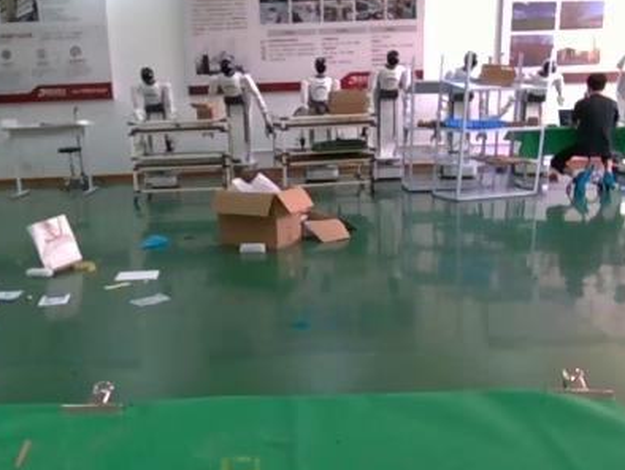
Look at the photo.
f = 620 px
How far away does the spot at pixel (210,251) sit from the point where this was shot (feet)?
15.6 ft

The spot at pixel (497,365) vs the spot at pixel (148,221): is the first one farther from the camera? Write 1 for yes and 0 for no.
0

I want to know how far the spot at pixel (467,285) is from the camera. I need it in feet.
13.0 ft

